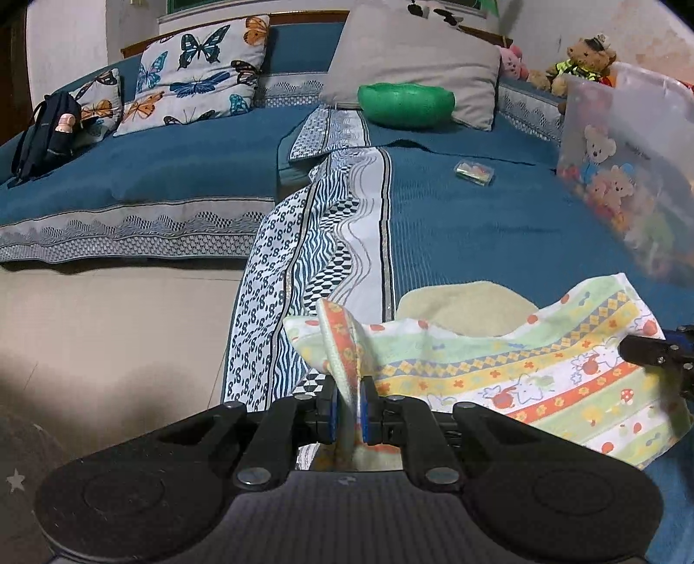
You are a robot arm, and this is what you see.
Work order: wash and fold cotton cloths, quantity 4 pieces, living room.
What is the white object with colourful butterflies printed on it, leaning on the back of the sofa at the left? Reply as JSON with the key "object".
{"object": "pillow"}
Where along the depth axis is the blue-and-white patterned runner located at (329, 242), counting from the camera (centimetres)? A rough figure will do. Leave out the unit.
35
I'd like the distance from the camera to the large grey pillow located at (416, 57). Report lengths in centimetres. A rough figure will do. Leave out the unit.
83
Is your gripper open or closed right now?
It is closed, or nearly so, with its fingertips pinching a fold of cloth.
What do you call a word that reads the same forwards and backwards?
A palindrome
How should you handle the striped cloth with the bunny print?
Grip a fold of it firmly and lift it slowly so it doesn't snag or drag other things along.
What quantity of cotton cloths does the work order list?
4 pieces
